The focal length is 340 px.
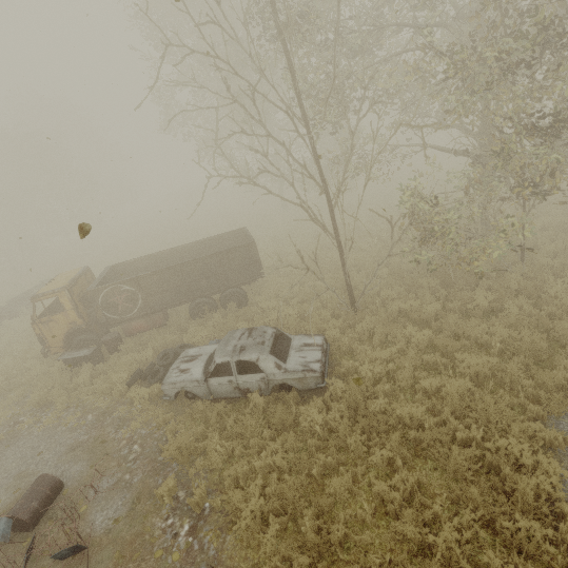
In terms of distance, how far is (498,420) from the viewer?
5.66 metres

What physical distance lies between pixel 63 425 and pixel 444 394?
9.89 meters

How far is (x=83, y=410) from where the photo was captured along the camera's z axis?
392 inches

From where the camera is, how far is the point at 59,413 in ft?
33.3

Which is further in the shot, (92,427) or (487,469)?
(92,427)

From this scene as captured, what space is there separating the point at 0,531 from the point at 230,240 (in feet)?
36.0

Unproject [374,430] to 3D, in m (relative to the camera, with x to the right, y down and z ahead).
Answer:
(1.74, 2.80, 6.47)

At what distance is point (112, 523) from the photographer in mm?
6523

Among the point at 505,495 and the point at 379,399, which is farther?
the point at 379,399

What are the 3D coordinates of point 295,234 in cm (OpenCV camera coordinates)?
(72, -297, 2004)

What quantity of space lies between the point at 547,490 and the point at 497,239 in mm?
5567

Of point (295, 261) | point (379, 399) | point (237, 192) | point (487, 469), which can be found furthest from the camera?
point (237, 192)

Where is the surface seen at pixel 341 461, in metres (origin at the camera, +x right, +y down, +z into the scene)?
(1.11, 3.35, 6.43)

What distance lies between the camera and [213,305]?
12842 mm

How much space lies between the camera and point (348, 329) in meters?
9.87

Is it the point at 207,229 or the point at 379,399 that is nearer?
the point at 379,399

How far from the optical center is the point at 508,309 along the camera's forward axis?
8643 mm

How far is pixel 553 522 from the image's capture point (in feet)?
14.6

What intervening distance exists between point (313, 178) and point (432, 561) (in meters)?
7.99

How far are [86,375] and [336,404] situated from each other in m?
8.13

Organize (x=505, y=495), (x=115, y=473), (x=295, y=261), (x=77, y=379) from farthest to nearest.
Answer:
(x=295, y=261), (x=77, y=379), (x=115, y=473), (x=505, y=495)
